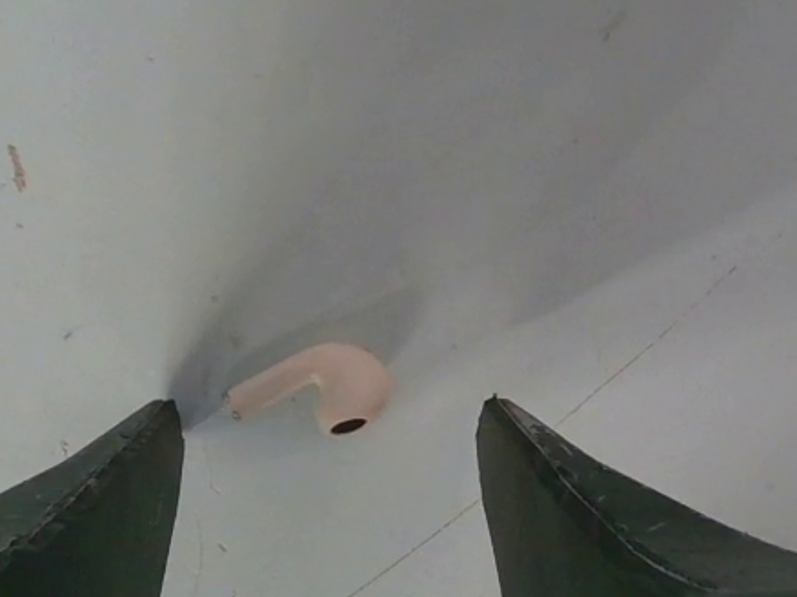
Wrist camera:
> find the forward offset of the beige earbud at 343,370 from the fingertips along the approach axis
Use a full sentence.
Only counting the approach direction, the beige earbud at 343,370 is forward of the fingertip plane by 0.011 meters.
